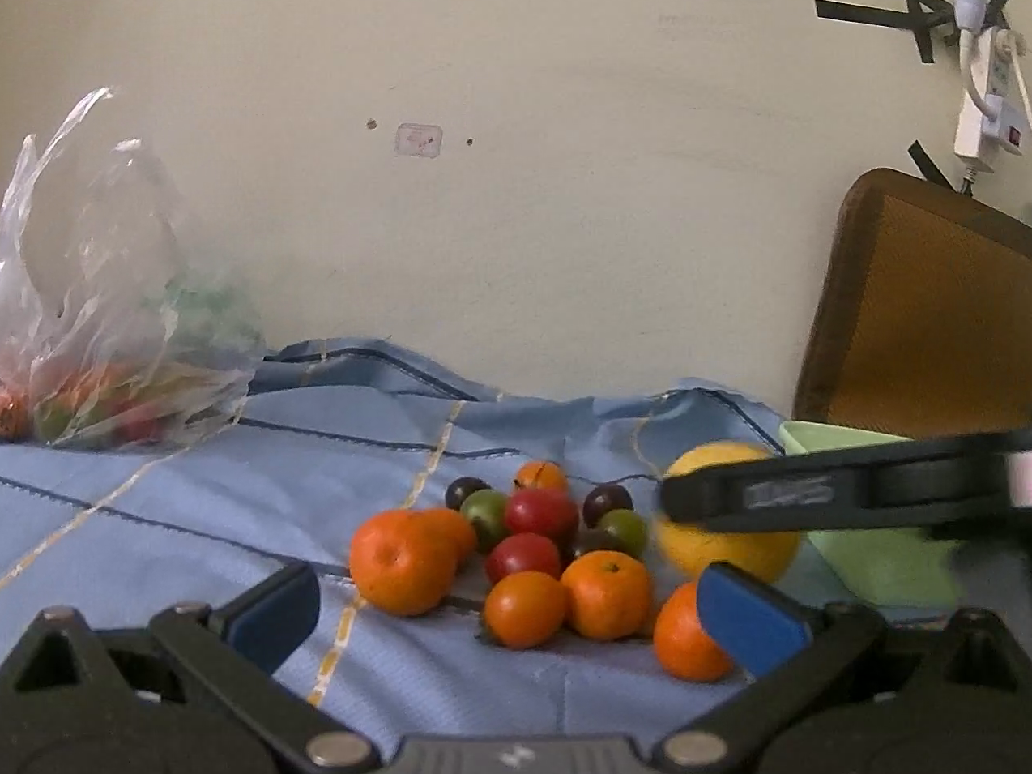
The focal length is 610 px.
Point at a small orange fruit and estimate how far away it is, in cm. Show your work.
Position in the image: (526, 605)
Edges: (483, 609), (566, 609)
Apparent size = 566 − 483 = 83 px
Actual size ≈ 3.0 cm
Distance from the camera = focal length × actual size / apparent size = 610 × 3.0 / 83 = 22.0 cm
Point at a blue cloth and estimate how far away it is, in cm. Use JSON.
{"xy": [400, 425], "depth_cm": 40.7}
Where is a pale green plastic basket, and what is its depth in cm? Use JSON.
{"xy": [890, 567], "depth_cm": 24.6}
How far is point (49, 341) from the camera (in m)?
0.288
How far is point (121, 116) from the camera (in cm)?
38.1
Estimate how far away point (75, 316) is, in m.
0.296
